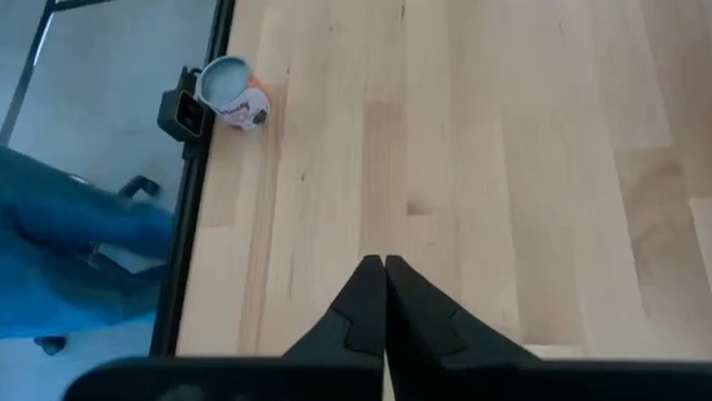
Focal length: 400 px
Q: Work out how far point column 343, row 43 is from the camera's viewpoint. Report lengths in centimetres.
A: Close to 48.1 centimetres.
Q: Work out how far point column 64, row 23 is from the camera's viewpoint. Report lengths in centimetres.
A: Close to 198.2 centimetres.
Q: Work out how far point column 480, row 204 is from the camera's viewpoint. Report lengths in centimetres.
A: Close to 38.1 centimetres.
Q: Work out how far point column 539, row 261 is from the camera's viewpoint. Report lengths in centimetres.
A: Close to 35.3 centimetres.
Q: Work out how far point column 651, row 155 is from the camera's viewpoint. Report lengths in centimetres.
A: Close to 36.2 centimetres.
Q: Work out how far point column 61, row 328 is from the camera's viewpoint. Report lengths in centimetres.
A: Close to 86.9 centimetres.
